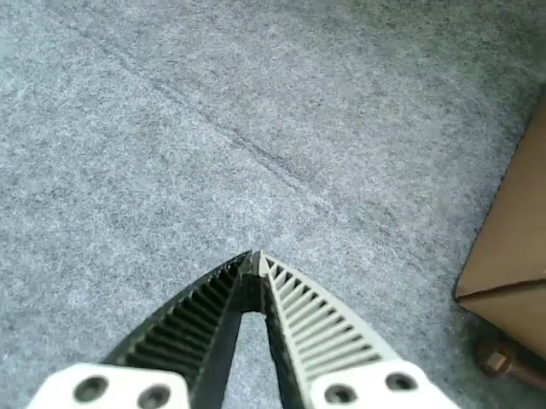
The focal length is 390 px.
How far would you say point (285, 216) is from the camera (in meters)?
0.18

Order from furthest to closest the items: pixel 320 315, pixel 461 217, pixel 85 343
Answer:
pixel 461 217, pixel 85 343, pixel 320 315

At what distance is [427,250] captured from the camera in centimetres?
18.8

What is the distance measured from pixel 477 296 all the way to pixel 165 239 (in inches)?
5.31

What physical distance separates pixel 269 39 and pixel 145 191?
11.0 cm

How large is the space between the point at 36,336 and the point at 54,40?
142 mm

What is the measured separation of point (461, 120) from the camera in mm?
217

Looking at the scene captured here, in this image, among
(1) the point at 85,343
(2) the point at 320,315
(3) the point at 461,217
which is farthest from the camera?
(3) the point at 461,217

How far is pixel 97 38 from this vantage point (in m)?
0.20

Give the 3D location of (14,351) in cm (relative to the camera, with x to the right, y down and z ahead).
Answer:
(-9.8, 5.9, 15.0)

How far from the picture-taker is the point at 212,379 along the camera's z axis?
0.283ft

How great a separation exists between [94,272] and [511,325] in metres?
0.18

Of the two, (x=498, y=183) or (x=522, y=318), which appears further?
(x=498, y=183)

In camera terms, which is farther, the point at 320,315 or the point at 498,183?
the point at 498,183

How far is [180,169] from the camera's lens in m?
0.18

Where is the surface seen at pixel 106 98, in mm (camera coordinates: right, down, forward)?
(-79, -50, 191)

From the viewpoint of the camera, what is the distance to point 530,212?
0.521 feet

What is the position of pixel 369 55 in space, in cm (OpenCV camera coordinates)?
(5.9, -8.2, 22.3)

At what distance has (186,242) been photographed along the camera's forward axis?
171 mm

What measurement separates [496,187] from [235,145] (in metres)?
0.14

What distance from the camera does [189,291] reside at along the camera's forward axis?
0.340 feet

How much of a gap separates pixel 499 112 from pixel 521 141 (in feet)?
0.07
